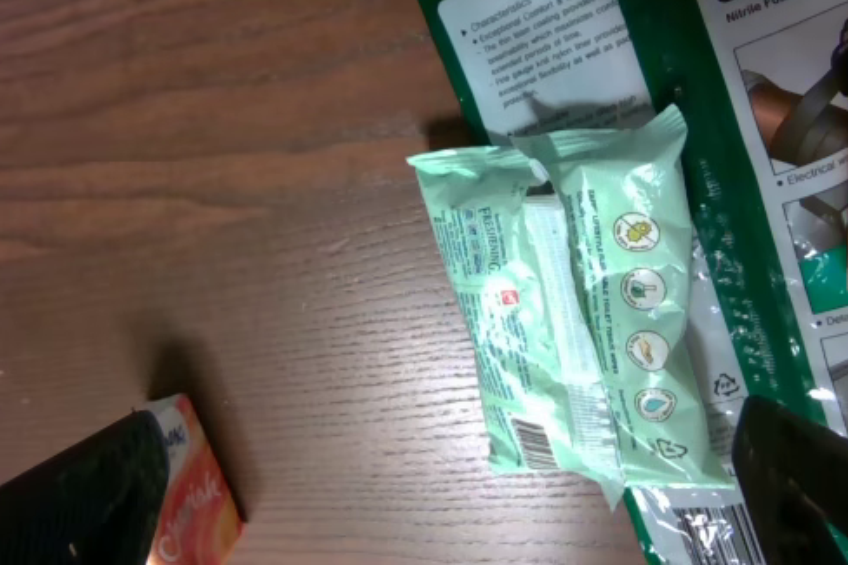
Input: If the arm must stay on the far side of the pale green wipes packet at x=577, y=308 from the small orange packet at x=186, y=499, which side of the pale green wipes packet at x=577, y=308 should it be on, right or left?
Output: Right.
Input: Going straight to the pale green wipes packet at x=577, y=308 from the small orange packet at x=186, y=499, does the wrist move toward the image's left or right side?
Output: Right.
